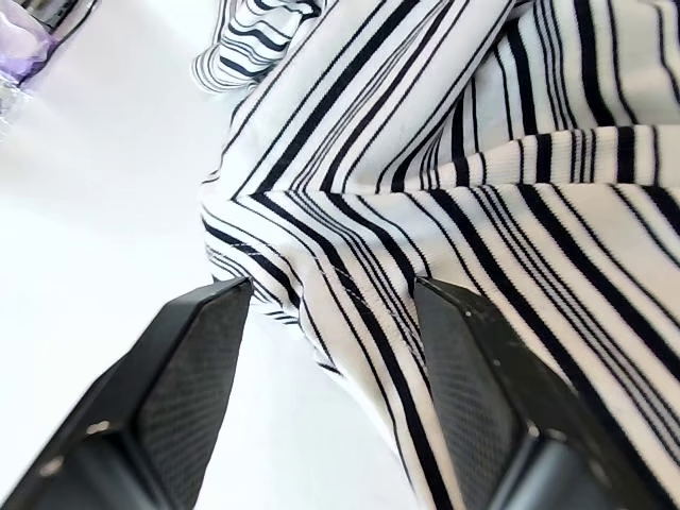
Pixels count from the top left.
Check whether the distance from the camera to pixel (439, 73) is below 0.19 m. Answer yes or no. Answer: yes
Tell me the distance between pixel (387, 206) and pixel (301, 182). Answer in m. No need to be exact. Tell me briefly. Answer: Close to 0.03 m.
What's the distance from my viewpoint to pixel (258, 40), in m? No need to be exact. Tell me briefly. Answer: It's 0.18 m away.
